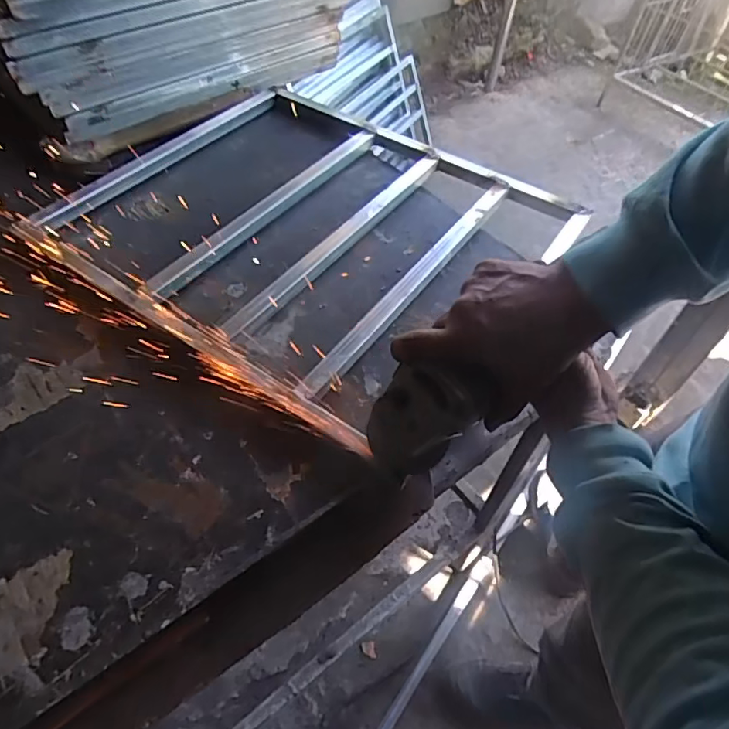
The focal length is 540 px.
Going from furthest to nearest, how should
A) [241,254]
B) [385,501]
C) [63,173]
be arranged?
[63,173] > [241,254] > [385,501]

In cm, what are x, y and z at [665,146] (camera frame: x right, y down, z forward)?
(128.8, -93.3, 232.0)

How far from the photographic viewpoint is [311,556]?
0.458 m

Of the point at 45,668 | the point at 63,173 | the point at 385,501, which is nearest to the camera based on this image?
the point at 45,668

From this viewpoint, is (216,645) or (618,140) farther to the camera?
(618,140)

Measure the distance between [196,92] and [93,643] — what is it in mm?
766

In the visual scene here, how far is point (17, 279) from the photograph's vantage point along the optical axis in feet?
1.915

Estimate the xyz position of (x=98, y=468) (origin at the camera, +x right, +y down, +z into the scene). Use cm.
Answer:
(-23.8, 9.3, 48.0)

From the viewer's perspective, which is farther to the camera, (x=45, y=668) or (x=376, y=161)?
(x=376, y=161)

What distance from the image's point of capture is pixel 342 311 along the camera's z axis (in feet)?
2.030

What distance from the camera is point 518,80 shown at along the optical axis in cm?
256.1

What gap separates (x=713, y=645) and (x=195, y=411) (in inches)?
16.81

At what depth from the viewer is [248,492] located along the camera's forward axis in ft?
1.557

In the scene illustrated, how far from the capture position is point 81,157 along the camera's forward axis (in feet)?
2.431

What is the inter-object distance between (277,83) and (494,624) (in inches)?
44.79

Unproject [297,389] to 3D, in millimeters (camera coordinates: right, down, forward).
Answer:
(-64, 24, 516)

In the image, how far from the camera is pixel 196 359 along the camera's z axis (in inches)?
20.70

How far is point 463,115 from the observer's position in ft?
7.673

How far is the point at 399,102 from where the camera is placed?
6.402ft

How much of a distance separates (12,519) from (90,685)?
0.501ft

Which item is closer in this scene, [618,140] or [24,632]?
[24,632]

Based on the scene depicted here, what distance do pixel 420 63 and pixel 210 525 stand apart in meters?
2.575

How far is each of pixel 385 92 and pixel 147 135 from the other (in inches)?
50.85
